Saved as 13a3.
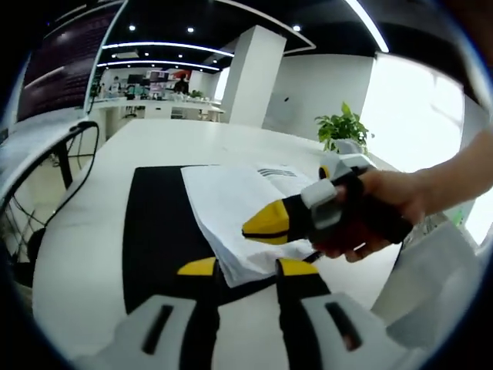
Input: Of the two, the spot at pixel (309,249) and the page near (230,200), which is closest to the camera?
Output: spot at pixel (309,249)
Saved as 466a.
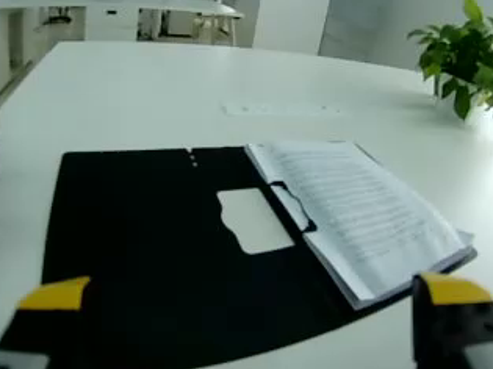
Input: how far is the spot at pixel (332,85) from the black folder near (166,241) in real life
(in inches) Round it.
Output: 20
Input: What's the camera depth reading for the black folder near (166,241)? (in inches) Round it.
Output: 13
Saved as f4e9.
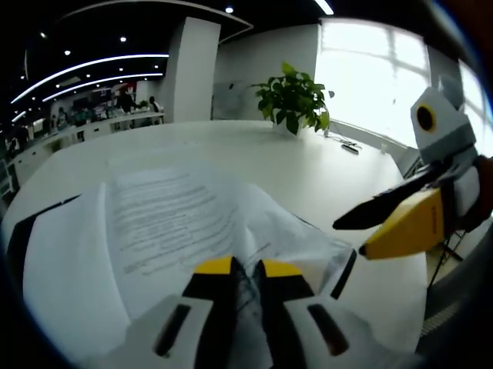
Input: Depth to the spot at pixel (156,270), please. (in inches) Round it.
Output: 4
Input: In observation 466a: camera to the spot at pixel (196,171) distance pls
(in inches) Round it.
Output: 16
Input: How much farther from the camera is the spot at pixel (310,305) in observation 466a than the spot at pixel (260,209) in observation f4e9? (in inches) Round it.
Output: 3
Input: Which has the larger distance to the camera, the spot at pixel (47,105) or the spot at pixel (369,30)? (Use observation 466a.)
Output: spot at pixel (369,30)
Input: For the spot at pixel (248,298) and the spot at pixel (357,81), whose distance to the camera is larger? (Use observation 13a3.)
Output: spot at pixel (357,81)
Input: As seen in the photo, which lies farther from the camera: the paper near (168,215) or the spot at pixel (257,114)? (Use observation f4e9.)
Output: spot at pixel (257,114)
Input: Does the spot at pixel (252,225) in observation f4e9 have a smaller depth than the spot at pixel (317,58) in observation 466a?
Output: Yep
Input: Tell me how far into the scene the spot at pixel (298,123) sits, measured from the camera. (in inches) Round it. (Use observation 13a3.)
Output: 120
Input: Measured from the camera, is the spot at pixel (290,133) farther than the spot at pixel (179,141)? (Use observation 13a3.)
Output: Yep
